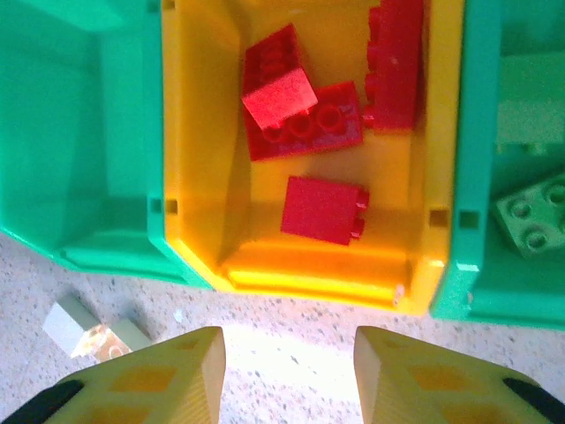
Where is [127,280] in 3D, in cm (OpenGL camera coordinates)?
(-12.4, -5.1, -27.3)

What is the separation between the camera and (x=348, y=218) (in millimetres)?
179

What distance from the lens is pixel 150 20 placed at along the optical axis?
152 millimetres

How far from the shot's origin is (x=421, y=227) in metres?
0.134

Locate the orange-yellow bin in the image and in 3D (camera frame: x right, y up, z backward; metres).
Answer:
(203, 132), at (-0.040, 0.041, -0.171)

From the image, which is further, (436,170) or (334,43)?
(334,43)

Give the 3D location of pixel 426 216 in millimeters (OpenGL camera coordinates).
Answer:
(52, 0, -126)

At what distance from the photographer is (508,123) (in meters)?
0.152

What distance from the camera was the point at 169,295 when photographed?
0.858 ft

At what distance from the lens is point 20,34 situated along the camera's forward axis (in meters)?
0.201

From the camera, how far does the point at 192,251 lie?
0.169m

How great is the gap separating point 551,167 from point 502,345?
102 mm

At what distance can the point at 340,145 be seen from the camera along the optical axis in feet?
0.615

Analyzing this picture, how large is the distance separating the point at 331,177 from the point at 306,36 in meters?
0.084

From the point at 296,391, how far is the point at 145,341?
121 mm

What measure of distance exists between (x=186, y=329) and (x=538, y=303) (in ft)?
0.724

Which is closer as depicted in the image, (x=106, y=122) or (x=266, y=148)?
(x=266, y=148)

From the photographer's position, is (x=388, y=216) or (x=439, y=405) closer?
(x=439, y=405)
